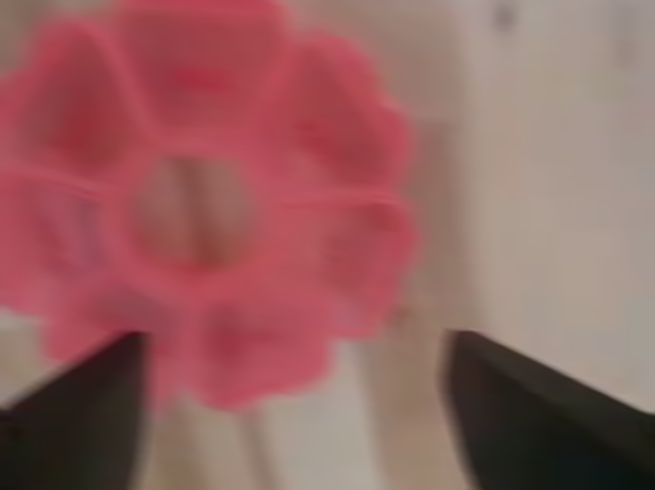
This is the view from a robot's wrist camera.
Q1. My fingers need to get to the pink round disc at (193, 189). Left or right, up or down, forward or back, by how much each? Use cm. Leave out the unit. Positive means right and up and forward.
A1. -2, 0, 10

